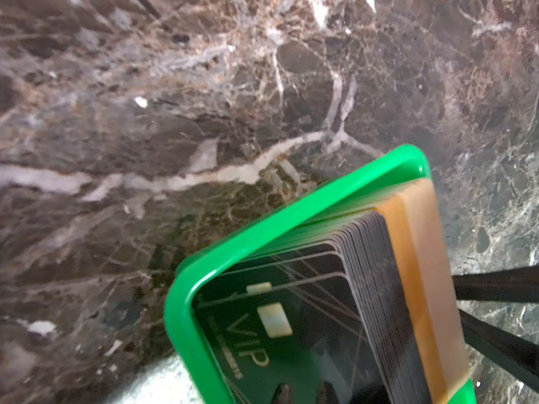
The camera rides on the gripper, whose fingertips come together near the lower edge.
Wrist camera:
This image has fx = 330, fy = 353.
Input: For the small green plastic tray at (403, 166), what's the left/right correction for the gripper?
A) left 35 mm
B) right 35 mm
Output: B) right 35 mm
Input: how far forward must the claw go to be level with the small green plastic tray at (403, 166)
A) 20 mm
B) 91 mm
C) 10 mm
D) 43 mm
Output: D) 43 mm
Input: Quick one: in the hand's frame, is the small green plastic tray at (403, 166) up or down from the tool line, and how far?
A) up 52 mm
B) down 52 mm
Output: A) up 52 mm
